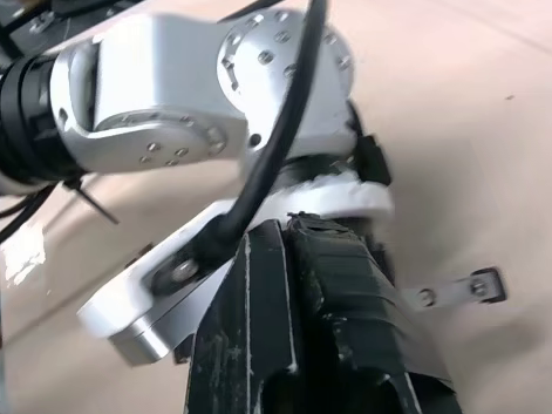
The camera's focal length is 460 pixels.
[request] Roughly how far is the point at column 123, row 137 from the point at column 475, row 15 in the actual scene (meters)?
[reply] 0.276 meters
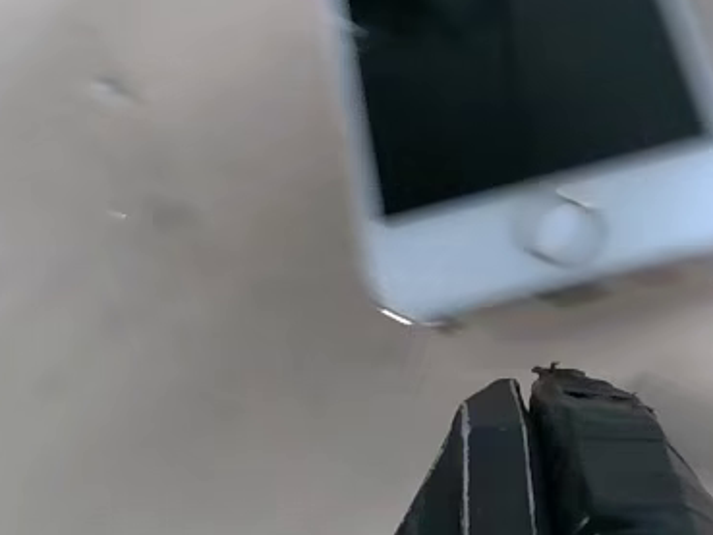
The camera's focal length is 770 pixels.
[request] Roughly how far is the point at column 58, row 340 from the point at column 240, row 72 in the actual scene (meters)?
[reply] 0.060 meters
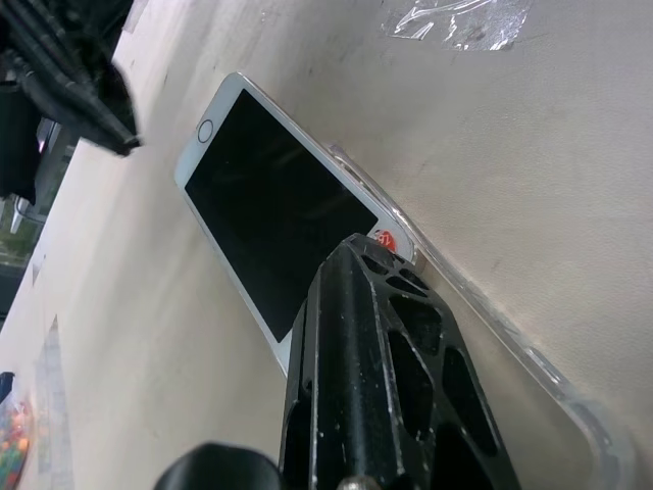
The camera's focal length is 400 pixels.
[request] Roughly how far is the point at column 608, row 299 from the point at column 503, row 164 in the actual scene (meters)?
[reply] 0.038 meters
